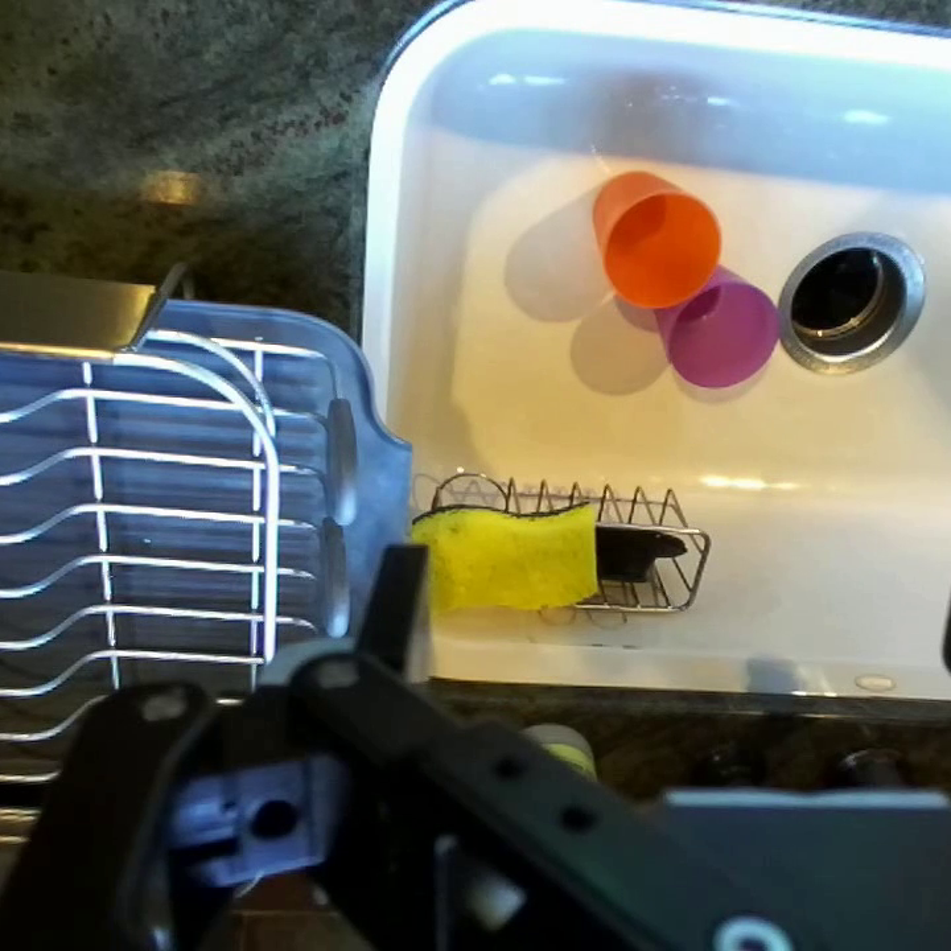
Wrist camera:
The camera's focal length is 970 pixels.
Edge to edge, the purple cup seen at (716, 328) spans 75 mm.
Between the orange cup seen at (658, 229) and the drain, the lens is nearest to the orange cup.
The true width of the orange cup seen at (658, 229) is 77 mm.
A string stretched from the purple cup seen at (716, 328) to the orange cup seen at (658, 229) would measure 80 mm.
